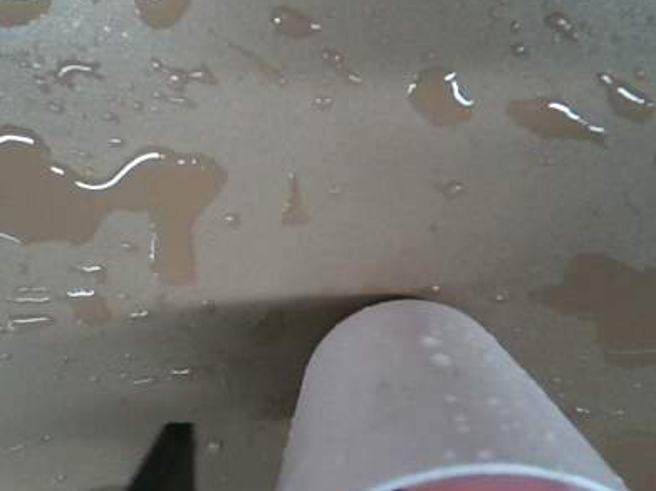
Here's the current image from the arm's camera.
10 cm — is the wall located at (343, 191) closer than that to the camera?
no
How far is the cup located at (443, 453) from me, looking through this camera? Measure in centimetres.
10.5 cm
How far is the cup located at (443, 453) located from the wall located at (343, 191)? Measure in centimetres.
8.3 cm
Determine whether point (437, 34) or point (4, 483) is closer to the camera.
point (437, 34)
